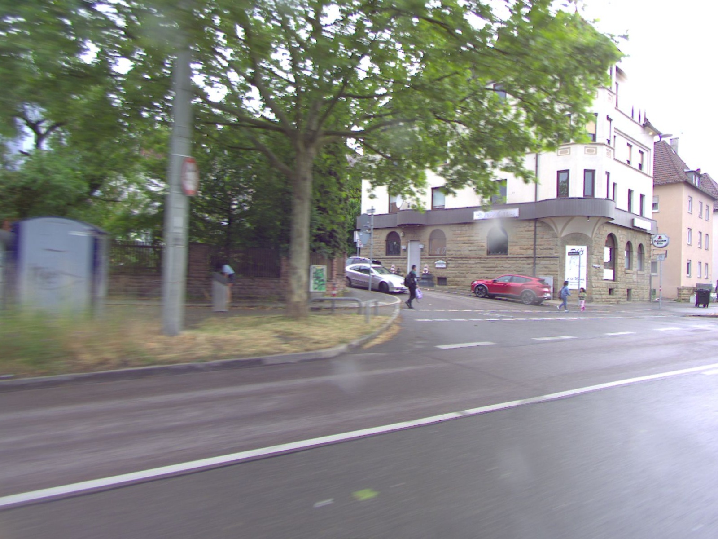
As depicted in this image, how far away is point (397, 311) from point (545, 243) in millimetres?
17060

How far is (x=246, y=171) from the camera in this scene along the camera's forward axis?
15.1 metres

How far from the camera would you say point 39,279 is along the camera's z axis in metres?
6.86

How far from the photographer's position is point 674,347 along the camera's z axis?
9480mm

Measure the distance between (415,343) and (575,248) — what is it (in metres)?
19.8

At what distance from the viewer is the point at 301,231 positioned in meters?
9.58

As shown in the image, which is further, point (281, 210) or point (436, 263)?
point (436, 263)

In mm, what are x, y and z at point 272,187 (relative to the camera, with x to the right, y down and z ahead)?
(-3264, -2955, 16651)

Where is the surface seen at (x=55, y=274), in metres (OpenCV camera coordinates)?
(-4.79, 0.08, 6.98)

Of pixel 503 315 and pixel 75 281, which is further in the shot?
pixel 503 315

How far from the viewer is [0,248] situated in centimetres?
668

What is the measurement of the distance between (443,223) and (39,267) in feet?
90.2

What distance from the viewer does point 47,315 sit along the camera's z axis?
591cm

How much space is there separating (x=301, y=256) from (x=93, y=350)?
179 inches

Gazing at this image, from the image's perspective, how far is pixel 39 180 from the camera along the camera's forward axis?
46.5 feet

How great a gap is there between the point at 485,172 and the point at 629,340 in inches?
206

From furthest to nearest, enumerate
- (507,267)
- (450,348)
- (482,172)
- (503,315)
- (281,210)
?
(507,267) → (281,210) → (503,315) → (482,172) → (450,348)

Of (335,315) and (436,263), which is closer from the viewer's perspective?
(335,315)

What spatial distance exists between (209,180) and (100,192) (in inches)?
258

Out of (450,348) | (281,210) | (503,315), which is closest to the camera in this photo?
(450,348)

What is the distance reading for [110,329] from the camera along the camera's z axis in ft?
20.2

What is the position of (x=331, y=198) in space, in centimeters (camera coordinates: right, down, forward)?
(-96, -233, 1522)

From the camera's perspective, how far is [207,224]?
15593mm
